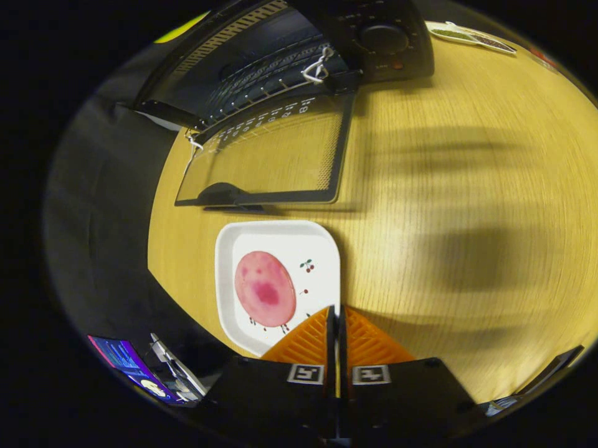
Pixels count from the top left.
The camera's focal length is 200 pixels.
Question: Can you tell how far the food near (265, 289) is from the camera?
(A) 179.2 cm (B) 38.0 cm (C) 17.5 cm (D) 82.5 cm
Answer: C

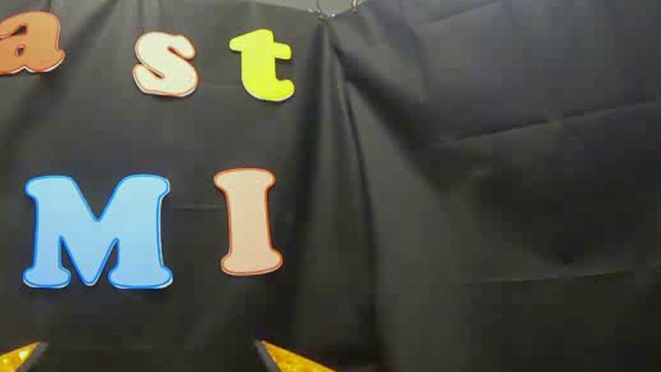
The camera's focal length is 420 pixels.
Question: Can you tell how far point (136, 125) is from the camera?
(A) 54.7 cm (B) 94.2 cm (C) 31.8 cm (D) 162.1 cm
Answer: B

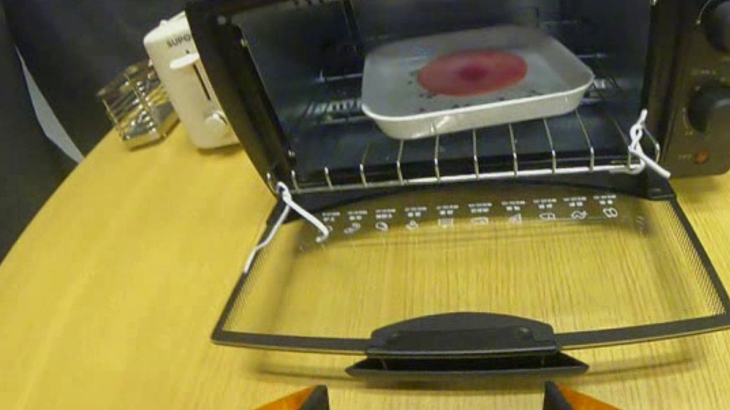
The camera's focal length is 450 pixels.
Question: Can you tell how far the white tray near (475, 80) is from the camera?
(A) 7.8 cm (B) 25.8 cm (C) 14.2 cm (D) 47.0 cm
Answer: B

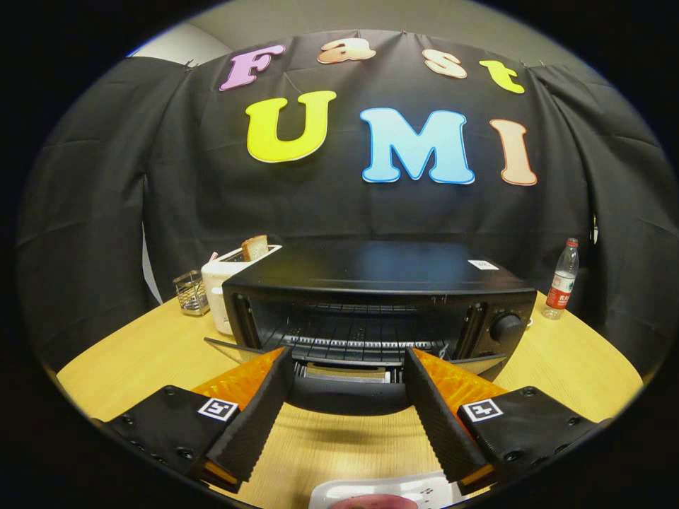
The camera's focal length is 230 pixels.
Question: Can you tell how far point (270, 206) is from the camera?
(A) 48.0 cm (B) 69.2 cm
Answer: B

